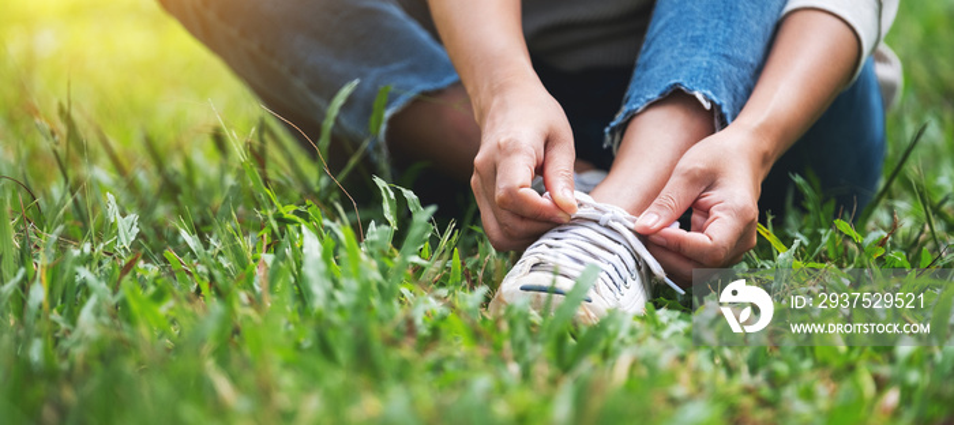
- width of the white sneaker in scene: 9.2 cm
